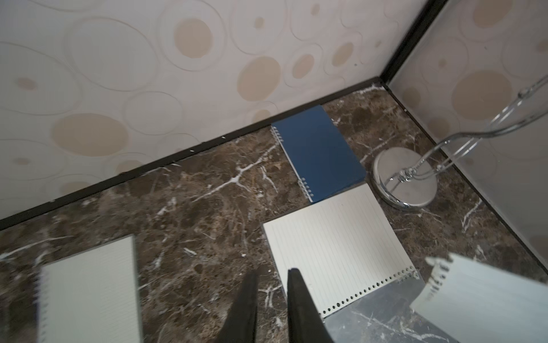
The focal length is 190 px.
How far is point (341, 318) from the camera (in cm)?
34.1
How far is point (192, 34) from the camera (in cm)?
29.6
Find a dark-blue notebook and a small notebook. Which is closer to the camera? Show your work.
Dark-blue notebook: pixel (316, 151), depth ≈ 46.3 cm
Small notebook: pixel (89, 293), depth ≈ 33.1 cm
Depths: 33.1 < 46.3
Closer: small notebook
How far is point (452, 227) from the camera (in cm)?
41.5
